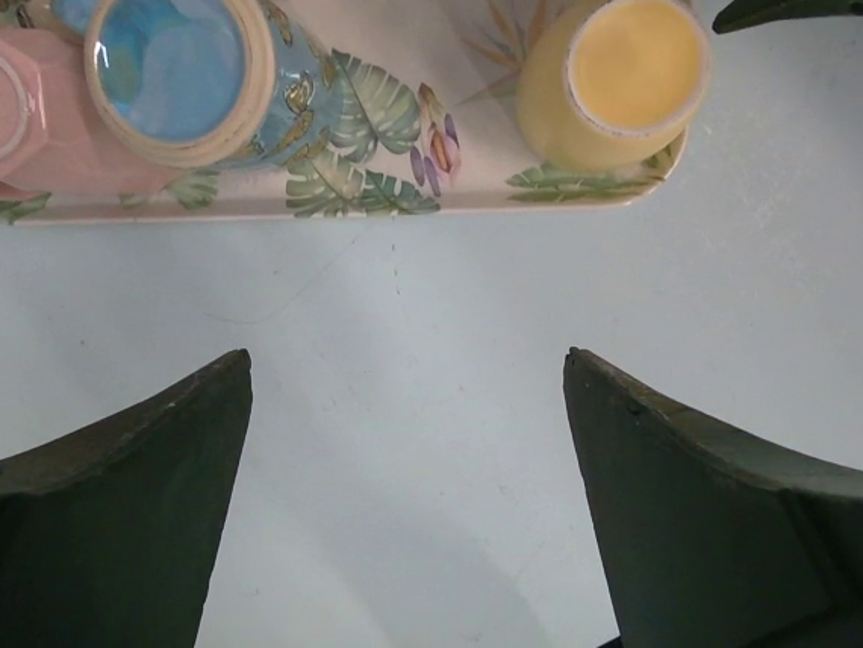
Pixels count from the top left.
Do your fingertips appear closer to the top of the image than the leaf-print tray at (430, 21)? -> no
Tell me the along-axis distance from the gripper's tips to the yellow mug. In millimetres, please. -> roughly 131 mm
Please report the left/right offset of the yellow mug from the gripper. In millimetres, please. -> 81 mm to the right
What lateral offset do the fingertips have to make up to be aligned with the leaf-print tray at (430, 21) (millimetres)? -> 12 mm to the right
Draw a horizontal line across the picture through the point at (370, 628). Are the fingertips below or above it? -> above
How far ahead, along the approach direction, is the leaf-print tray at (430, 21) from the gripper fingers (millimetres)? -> roughly 246 mm
